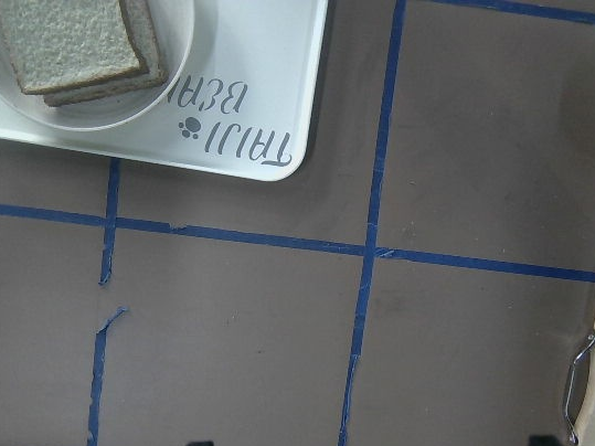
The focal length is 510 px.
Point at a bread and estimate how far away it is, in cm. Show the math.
Location: (62, 39)
Edge pixels: (9, 49), (126, 26)
Size in the image = sqrt((126 - 9)^2 + (49 - 26)^2) = 119 px
Actual size: about 9.9 cm
Distance = focal length * actual size / size in the image = 510 * 9.9 / 119 = 42.4 cm
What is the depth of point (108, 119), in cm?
46.7
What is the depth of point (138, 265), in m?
0.479
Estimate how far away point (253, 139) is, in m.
0.471
